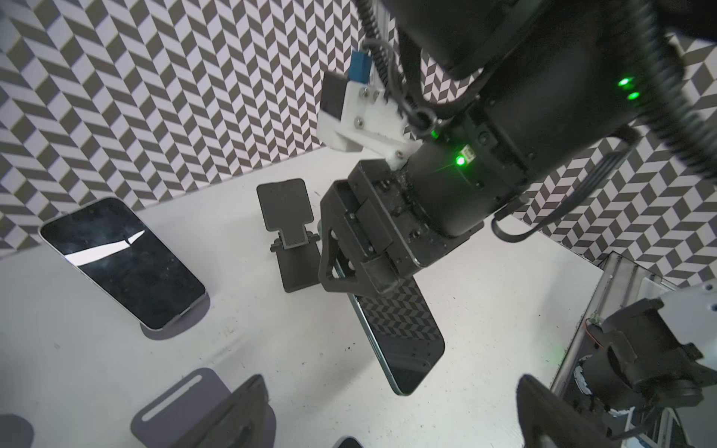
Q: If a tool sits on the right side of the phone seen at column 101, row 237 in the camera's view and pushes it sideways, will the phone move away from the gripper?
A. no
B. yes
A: B.
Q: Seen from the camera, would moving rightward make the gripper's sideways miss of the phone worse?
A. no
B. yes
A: B.
